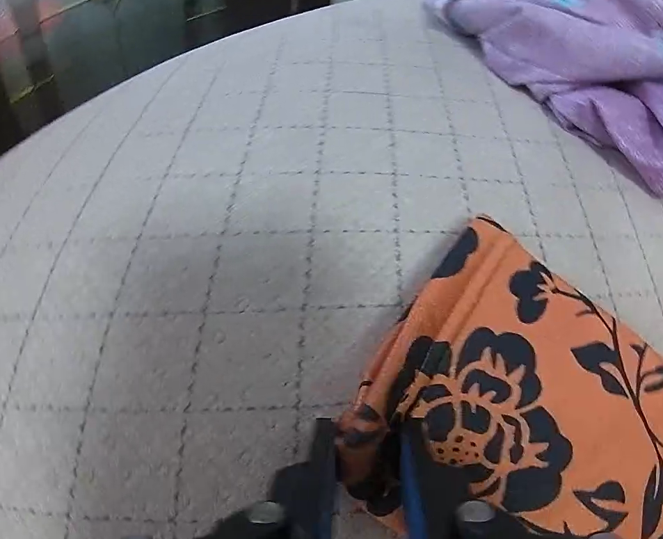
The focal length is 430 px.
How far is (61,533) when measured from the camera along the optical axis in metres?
0.09

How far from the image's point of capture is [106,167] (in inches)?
7.34

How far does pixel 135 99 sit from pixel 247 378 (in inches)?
7.47

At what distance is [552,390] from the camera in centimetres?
11.9

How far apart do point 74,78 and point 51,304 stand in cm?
52.2

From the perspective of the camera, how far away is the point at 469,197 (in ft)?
0.60

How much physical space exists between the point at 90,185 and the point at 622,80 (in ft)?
0.99

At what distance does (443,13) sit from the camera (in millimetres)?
252

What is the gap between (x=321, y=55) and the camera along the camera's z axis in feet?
0.83

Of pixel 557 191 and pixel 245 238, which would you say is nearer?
pixel 245 238

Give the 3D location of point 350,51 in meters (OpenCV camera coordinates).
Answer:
(0.010, -0.143, 0.255)

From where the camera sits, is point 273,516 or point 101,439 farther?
point 101,439

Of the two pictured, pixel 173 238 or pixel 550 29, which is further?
pixel 550 29

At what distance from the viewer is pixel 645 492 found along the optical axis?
101 mm

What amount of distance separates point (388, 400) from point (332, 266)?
5.6cm

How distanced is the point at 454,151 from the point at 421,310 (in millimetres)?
100

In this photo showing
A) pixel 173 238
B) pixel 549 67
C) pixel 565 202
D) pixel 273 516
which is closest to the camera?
pixel 273 516

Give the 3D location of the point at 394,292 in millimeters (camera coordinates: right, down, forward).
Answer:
(22, 8, 151)

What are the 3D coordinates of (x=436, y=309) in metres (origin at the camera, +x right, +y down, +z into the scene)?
(0.034, 0.013, 0.137)

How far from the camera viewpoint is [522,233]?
173 mm

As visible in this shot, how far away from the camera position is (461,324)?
13.4 centimetres

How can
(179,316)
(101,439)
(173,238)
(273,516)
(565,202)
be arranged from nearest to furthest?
(273,516) → (101,439) → (179,316) → (173,238) → (565,202)

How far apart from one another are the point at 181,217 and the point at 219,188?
21 millimetres
